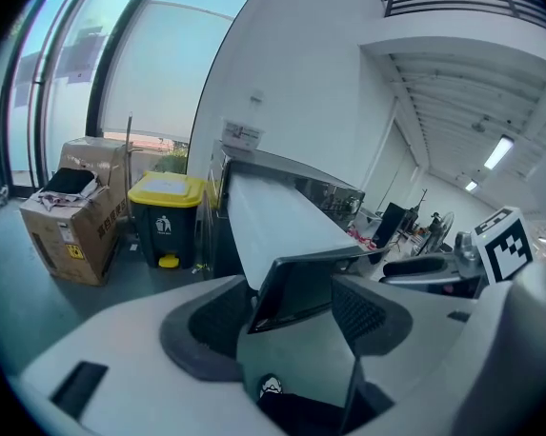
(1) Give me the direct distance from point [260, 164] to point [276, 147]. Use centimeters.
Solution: About 94.1 centimeters apart.
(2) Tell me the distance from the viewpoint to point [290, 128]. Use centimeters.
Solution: The camera is 106.7 centimeters from point [290, 128].
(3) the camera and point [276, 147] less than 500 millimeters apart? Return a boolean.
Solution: false
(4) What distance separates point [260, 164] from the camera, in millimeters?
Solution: That's 312 millimeters.
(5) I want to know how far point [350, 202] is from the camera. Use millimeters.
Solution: 502 millimeters, roughly.
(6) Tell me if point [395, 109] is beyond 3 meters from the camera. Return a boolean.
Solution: false
